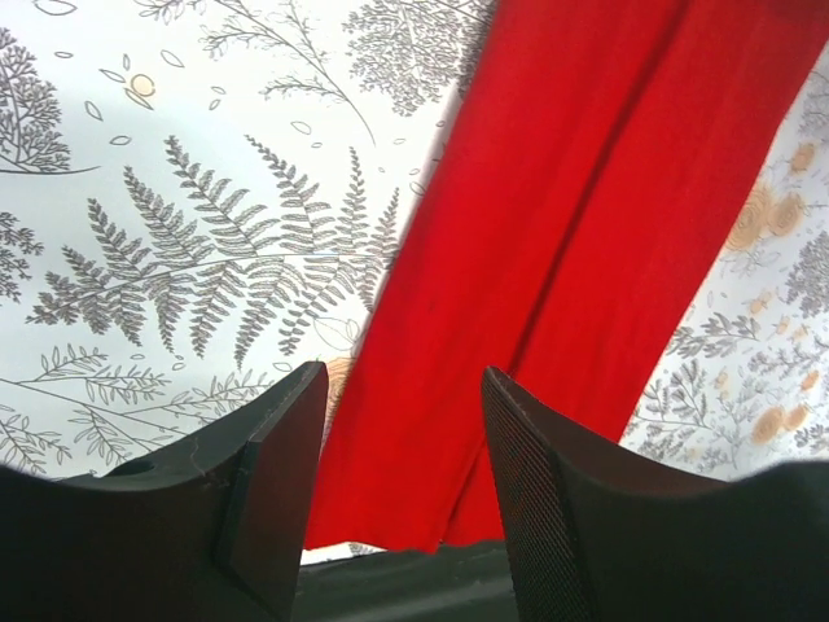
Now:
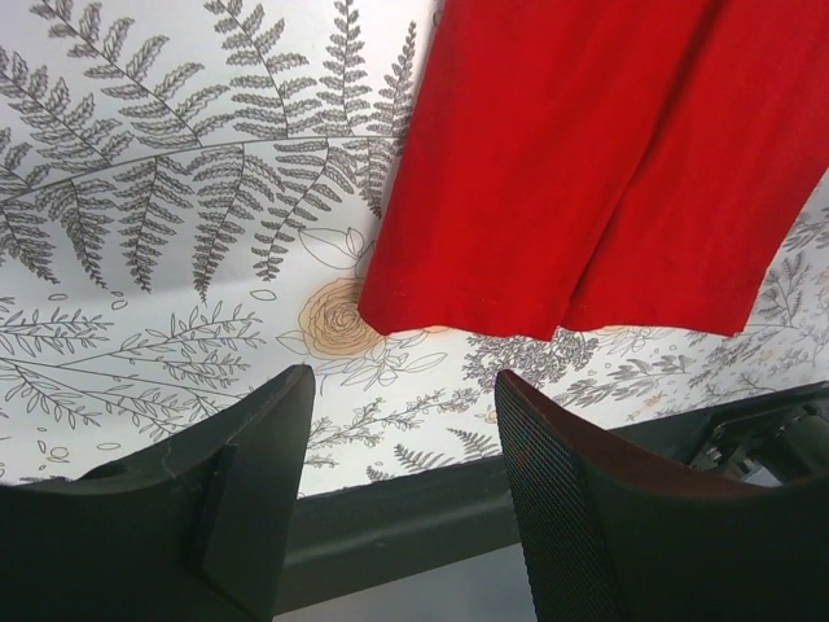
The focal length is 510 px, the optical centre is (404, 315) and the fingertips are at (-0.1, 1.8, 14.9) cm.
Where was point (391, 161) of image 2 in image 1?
[381, 273]
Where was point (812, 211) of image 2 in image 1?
[694, 326]
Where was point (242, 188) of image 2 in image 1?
[279, 285]
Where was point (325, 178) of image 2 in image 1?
[335, 282]
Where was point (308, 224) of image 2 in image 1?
[321, 314]
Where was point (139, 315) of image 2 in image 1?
[190, 376]
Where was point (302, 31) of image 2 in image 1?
[329, 190]
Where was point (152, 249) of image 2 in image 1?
[210, 325]
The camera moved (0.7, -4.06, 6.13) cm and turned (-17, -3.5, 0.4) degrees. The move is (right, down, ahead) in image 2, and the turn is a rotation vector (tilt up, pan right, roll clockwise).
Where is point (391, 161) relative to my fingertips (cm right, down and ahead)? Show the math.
Match in image 1: (381, 273)
Lens distortion: small
Corrected for the turn = (381, 273) rotated by (17, 3.5, -0.4) degrees = (411, 112)
Parallax in y = 112 − 161 = -49 px
Pixels from centre = 112 − 315 = -203 px
Depth = (focal length × move down − pixels from centre × move ahead) / parallax = (510 × (-4.06) − (-203) × 6.13) / (-49) = (-2070.6 − (-1244.39)) / (-49) = -826.21 / (-49) = 16.9 cm
Right of the camera = (x − centre x) × depth / focal length = (391 − 404) × 16.9 / 510 = -0.4 cm
Down from the camera = (y − centre y) × depth / focal length = (161 − 315) × 16.9 / 510 = -5.1 cm
Offset = (right, down, depth) − fingertips = (-0.4, -5.1, 16.9) − (-0.1, 1.8, 14.9) = (-0.3, -6.9, 2.0) cm
Is that point where the fingertips would close? no
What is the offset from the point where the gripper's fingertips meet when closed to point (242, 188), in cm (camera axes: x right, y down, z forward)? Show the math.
Match in image 1: (279, 285)
Lens distortion: small
Corrected for the turn = (279, 285) rotated by (17, 3.5, -0.4) degrees = (304, 128)
Parallax in x = 304 − 242 = 62 px
Pixels from centre = 304 − 404 = -100 px
Depth = (focal length × move right − pixels from centre × move ahead) / parallax = (510 × 0.7 − (-100) × 6.13) / 62 = (357 − (-613)) / 62 = 970 / 62 = 15.6 cm
Right of the camera = (x − centre x) × depth / focal length = (242 − 404) × 15.6 / 510 = -5.0 cm
Down from the camera = (y − centre y) × depth / focal length = (188 − 315) × 15.6 / 510 = -3.9 cm
Offset = (right, down, depth) − fingertips = (-5.0, -3.9, 15.6) − (-0.1, 1.8, 14.9) = (-4.9, -5.7, 0.7) cm
Is that point where the fingertips would close? no
